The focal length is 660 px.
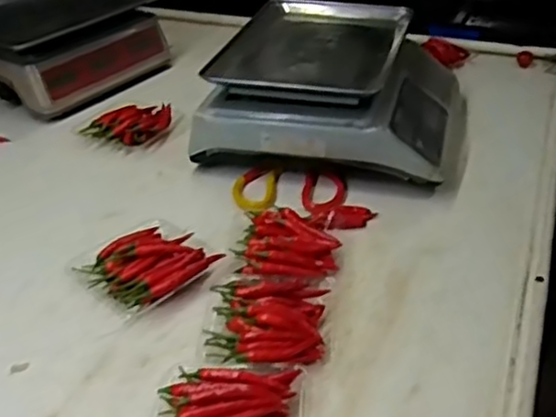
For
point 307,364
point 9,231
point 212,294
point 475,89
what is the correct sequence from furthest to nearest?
1. point 475,89
2. point 9,231
3. point 212,294
4. point 307,364

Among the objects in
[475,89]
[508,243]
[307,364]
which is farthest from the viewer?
[475,89]

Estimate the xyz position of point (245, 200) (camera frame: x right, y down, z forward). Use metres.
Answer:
(-0.042, -0.010, 0.854)

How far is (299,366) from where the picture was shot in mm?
595

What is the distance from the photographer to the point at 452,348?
629 mm

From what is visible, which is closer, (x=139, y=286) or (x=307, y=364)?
(x=307, y=364)

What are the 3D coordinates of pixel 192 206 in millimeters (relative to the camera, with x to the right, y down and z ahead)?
(-108, -2, 854)

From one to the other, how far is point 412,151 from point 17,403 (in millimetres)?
521

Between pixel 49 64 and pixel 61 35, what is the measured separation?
6.4 cm

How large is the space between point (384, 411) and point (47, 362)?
320 mm

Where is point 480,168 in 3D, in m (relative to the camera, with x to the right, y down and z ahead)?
(0.275, -0.055, 0.890)

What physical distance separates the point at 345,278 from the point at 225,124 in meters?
0.285

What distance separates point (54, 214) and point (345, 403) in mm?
477

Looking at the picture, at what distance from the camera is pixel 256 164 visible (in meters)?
0.923

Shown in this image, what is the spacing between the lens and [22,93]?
1070 millimetres

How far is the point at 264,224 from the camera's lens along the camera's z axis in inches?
30.42

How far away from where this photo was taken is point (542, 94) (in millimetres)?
1131

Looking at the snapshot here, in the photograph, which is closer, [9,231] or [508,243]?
[508,243]

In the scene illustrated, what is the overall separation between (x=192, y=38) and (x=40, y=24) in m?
0.326

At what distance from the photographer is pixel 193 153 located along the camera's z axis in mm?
901

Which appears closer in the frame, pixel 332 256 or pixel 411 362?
pixel 411 362

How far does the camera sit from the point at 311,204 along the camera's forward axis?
0.835 meters

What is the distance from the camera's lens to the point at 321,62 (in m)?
0.917
